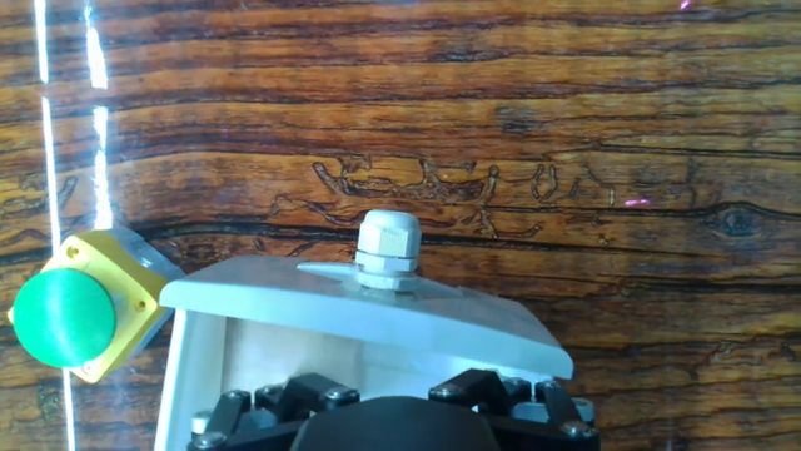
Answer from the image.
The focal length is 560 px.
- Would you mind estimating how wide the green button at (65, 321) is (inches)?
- 2.2 in
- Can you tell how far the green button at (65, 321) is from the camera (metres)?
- 0.330 m
